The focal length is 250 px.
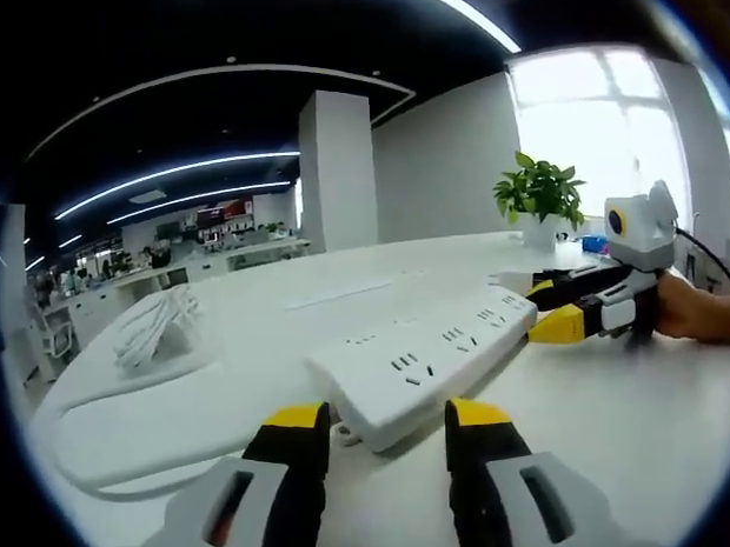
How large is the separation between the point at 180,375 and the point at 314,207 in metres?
2.845

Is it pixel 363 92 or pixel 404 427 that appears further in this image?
pixel 363 92

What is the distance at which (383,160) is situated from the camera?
146.14 inches

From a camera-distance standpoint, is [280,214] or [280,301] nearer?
[280,301]

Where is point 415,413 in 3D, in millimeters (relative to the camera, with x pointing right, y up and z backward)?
(22, -65, -101)

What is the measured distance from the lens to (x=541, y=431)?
8.6 cm

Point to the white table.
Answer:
(628,417)

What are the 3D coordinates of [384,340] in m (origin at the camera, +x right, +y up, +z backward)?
(0.011, -0.040, -0.144)

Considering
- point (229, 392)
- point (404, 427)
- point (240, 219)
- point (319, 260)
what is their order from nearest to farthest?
1. point (404, 427)
2. point (229, 392)
3. point (319, 260)
4. point (240, 219)

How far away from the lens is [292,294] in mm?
393

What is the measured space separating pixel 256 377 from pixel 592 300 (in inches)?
10.74

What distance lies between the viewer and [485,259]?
56.0cm

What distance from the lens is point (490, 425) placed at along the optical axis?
0.072 meters

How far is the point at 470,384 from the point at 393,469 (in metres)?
0.068

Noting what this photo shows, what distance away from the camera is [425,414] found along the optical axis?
10.5cm

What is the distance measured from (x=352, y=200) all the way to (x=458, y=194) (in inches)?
49.19

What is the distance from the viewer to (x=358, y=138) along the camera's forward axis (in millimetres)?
2788

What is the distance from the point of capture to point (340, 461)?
9.5 centimetres
